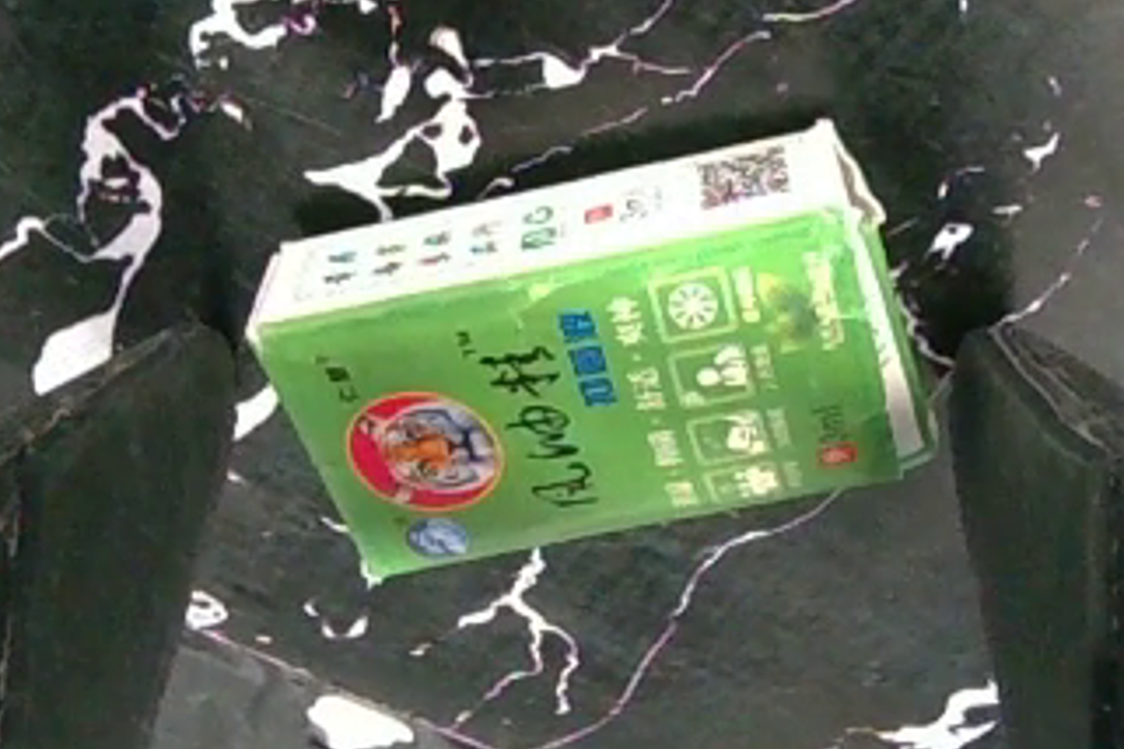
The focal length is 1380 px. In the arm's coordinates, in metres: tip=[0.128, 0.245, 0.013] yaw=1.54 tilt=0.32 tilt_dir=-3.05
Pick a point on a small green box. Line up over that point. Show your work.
Small green box: pixel (656, 341)
Going straight down, the gripper lands at: (589, 349)
Error right in the picture ~ 0.008 m
Error up in the picture ~ 0.016 m
Picture right, in the arm's axes = (cos(yaw), sin(yaw)) = (cos(1.54), sin(1.54)) = (0.031, 1.000)
Picture up, in the arm's axes = (-sin(yaw), cos(yaw)) = (-1.000, 0.031)
Move = error right * picture right + error up * picture up = 0.008 * (0.031, 1.000) + 0.016 * (-1.000, 0.031) = (-0.016, 0.008) m
New position = tip + move = (0.128, 0.245) + (-0.016, 0.008) = (0.112, 0.253) m
Distance to move = sqrt((-0.016)**2 + 0.008**2) = 0.018 m
Lined up before the move (within 0.02 m)? 0.018 < 0.02, so yes
